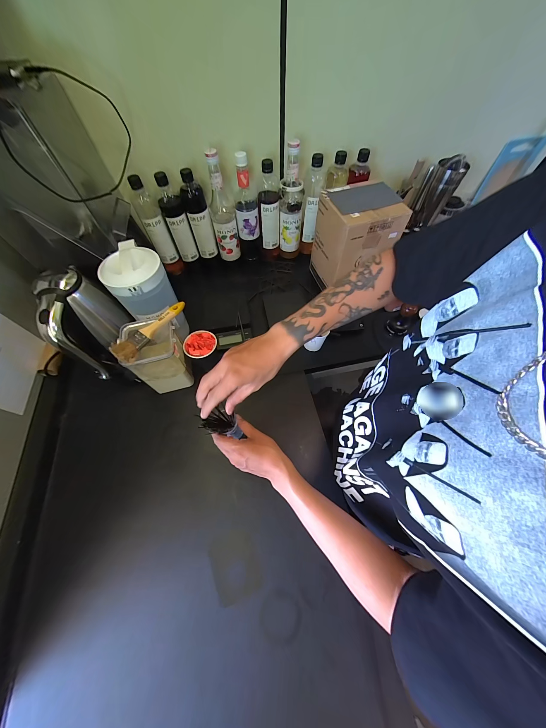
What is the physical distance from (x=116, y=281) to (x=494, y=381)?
576 mm

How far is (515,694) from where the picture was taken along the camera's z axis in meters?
0.154

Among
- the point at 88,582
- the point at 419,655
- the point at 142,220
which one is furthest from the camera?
the point at 142,220

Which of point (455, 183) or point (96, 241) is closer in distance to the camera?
point (96, 241)

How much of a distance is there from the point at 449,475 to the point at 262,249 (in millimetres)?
813

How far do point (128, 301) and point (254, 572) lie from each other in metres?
0.593

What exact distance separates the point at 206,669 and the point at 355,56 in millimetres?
1072

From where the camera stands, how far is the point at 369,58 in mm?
426

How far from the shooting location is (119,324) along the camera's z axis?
0.578m

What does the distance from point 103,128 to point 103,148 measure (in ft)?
0.144

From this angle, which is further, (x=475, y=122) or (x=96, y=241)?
(x=475, y=122)

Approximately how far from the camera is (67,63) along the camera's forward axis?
0.440 meters

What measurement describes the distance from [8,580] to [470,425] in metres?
0.779

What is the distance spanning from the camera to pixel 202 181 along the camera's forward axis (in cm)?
61.0

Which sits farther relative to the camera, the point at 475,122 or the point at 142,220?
the point at 475,122

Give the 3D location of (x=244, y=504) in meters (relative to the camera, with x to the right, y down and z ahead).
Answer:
(-0.060, 0.297, 0.488)

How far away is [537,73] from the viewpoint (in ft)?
2.065

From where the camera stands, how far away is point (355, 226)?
530mm

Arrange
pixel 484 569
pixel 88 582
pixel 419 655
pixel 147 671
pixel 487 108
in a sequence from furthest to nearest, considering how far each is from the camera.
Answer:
1. pixel 487 108
2. pixel 88 582
3. pixel 147 671
4. pixel 419 655
5. pixel 484 569

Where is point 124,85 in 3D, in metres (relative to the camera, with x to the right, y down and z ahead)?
(-0.290, -0.545, 0.453)

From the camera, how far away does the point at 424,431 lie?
0.248 metres

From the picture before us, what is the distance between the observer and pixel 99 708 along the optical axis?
356mm

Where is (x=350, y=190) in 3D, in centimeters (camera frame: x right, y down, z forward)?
(20.0, -44.5, 59.2)
